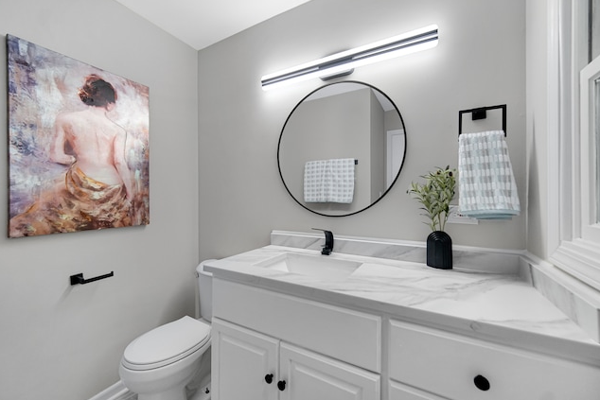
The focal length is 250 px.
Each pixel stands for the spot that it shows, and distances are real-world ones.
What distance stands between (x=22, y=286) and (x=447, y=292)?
184cm

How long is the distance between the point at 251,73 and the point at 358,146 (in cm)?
97

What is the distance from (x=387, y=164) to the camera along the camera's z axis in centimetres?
130

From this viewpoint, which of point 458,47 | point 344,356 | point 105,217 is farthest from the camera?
point 105,217

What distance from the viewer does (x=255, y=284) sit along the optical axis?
102 cm

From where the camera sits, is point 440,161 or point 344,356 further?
point 440,161

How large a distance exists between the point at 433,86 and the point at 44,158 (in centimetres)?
193

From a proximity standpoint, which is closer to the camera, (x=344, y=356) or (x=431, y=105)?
(x=344, y=356)

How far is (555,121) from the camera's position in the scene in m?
0.75

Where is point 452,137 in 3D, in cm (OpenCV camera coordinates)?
(72, -29, 116)

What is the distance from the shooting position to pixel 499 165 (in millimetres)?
953

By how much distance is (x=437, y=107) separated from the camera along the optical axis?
1.19 meters

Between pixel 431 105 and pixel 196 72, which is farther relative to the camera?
pixel 196 72

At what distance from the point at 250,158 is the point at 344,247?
908 mm

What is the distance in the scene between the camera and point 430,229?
1211 mm

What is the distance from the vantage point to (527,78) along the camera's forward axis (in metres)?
1.02

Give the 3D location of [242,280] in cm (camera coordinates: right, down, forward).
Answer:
(-25, 34, 106)

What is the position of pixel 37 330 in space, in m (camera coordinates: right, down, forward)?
(-1.29, 0.64, 1.21)

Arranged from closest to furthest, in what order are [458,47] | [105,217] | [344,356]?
[344,356] < [458,47] < [105,217]

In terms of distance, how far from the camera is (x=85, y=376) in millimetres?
1380

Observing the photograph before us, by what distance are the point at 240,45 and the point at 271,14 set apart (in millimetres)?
307

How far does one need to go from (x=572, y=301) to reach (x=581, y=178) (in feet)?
1.09

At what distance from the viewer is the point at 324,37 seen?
1.48m
